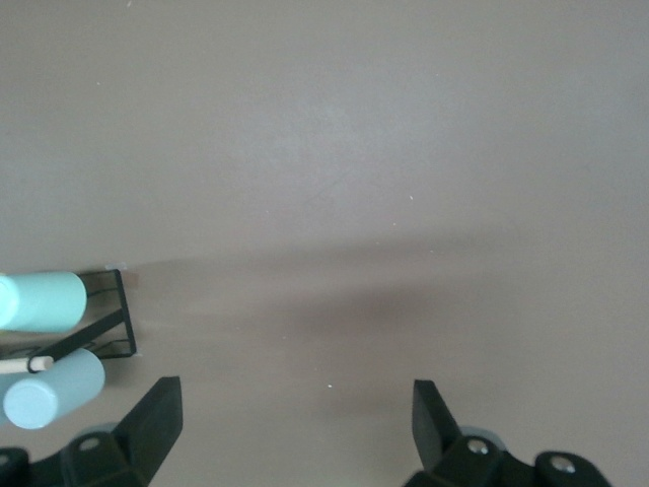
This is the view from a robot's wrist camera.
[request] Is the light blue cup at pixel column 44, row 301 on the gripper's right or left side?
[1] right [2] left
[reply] 2
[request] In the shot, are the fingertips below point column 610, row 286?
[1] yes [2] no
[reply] 1
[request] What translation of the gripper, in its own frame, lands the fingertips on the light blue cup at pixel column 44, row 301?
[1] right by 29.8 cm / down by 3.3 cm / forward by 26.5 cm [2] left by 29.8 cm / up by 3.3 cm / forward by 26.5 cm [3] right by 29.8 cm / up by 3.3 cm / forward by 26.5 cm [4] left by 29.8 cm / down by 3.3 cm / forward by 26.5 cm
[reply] 4
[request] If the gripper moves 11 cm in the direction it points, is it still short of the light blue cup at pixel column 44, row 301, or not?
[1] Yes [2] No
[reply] 1
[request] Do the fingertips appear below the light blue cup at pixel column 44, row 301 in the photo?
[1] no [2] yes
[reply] 2
